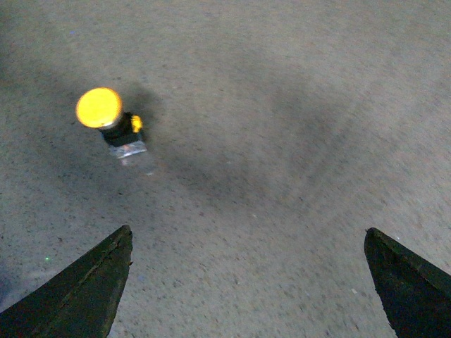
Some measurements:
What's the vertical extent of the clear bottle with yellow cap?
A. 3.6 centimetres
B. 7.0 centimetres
B
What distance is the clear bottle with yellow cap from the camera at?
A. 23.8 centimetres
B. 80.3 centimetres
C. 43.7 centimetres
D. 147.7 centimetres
A
